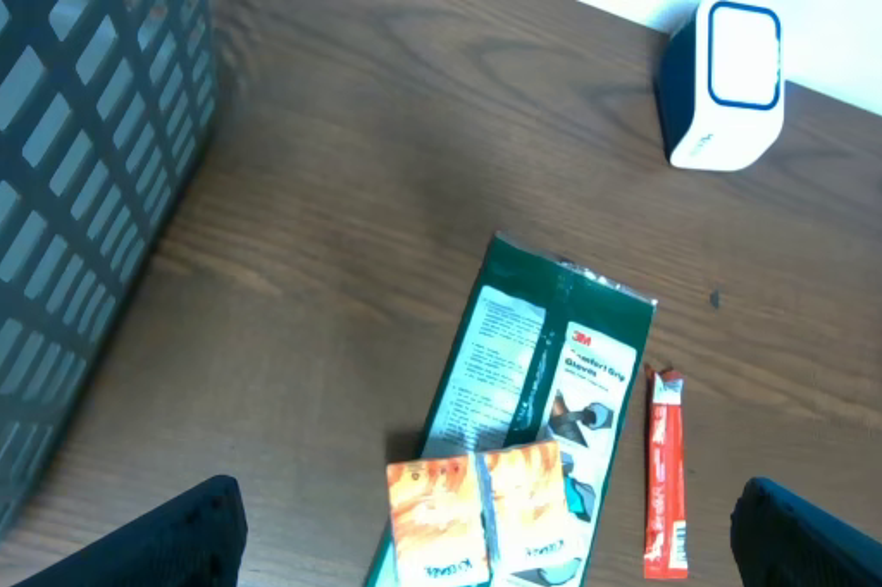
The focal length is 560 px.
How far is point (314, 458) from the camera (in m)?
0.36
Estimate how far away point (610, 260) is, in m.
0.46
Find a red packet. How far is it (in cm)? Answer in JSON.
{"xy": [665, 524], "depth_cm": 39.8}
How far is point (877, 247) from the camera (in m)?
0.55
